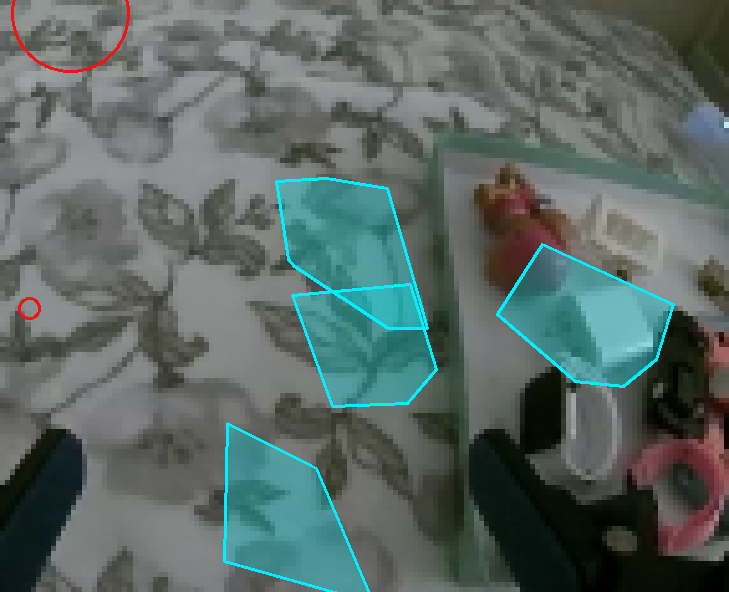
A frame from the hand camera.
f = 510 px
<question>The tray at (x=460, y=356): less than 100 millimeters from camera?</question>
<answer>no</answer>
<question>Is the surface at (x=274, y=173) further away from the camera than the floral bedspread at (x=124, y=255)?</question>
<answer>yes</answer>
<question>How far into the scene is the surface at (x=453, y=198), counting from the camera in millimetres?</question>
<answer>295</answer>
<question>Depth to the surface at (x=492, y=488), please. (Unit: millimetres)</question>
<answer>103</answer>
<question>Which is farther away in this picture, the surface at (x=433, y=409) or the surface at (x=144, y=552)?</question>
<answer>surface at (x=433, y=409)</answer>
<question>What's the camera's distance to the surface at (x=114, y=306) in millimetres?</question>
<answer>226</answer>
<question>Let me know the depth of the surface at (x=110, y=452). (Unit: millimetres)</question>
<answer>192</answer>
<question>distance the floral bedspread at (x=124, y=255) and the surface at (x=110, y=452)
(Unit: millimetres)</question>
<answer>103</answer>
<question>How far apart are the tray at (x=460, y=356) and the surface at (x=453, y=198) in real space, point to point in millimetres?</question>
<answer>112</answer>
